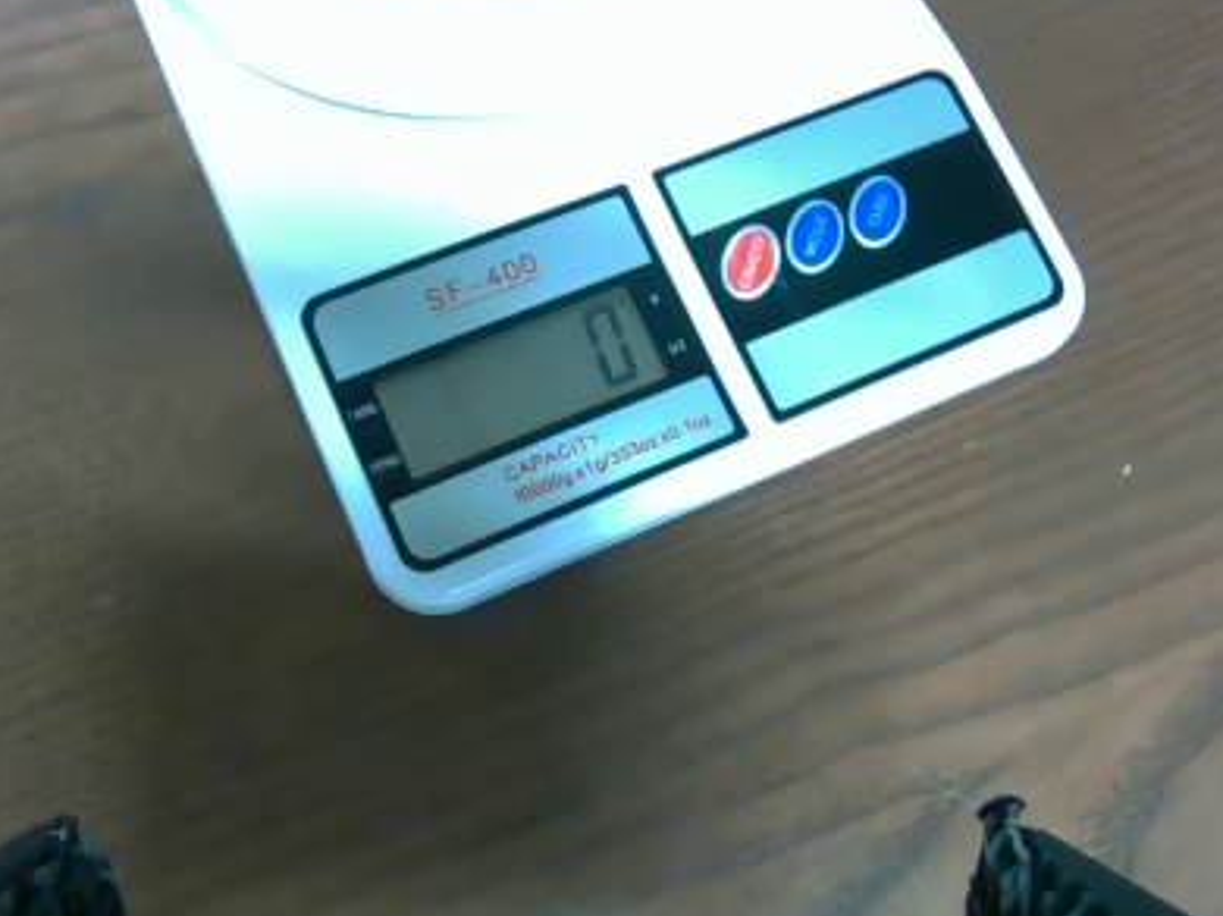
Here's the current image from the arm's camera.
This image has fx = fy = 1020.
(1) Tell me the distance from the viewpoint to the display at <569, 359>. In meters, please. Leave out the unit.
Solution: 0.191
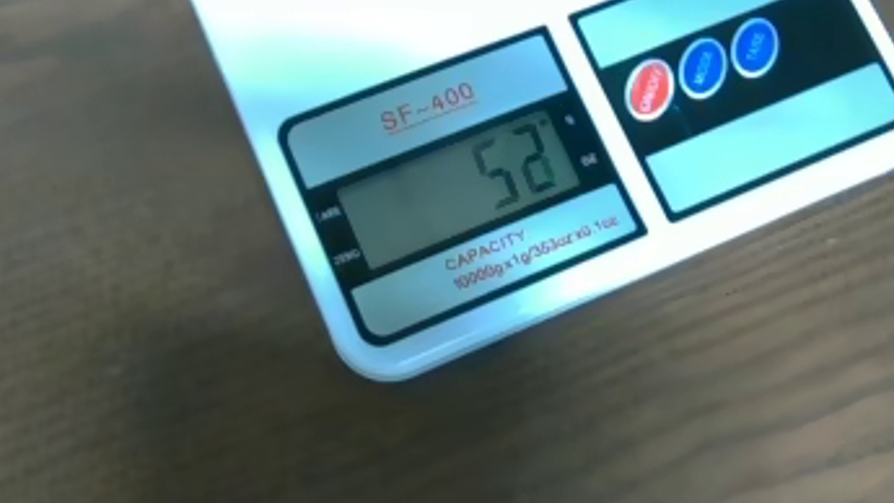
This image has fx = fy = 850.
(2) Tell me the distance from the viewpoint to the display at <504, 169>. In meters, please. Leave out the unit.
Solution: 0.191
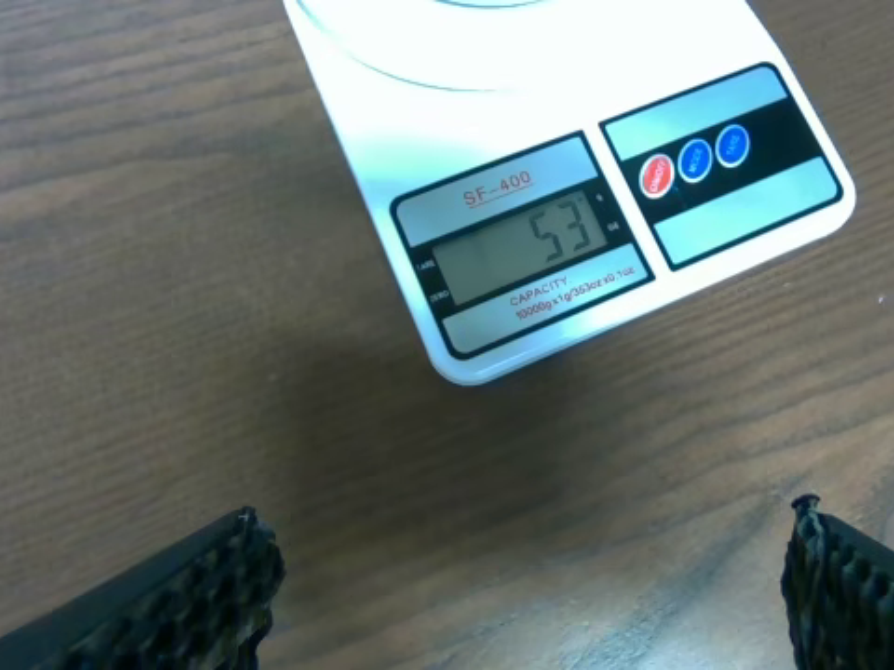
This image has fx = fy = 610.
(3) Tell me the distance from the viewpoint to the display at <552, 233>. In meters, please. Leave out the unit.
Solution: 0.191
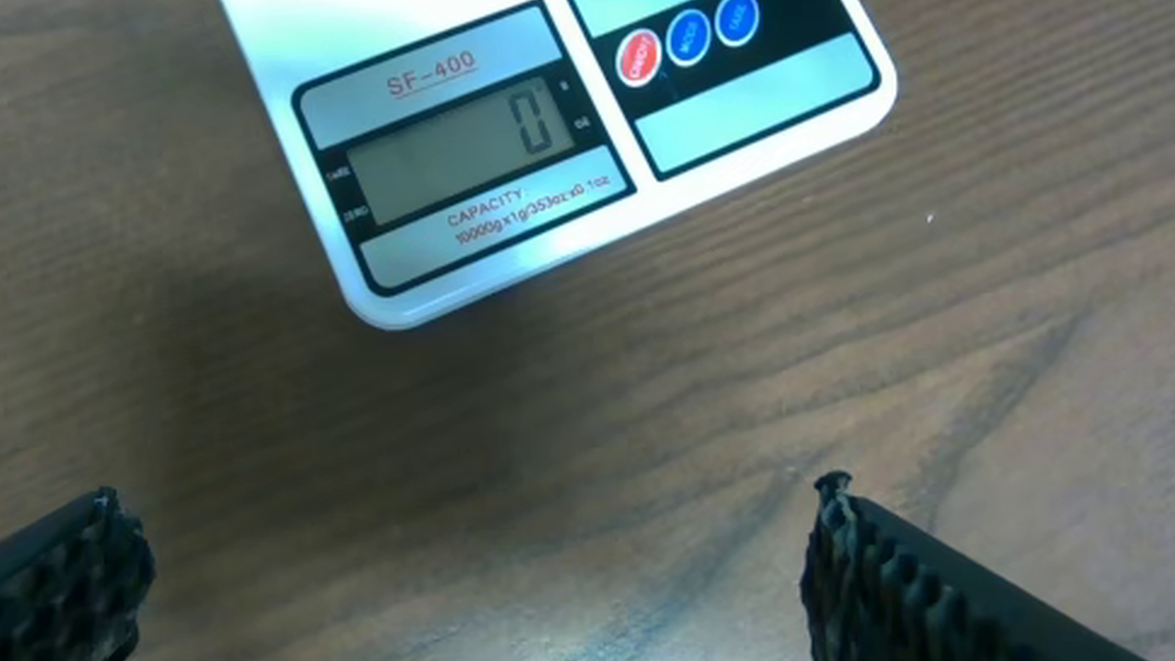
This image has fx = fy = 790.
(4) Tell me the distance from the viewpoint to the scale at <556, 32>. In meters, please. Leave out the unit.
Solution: 0.197
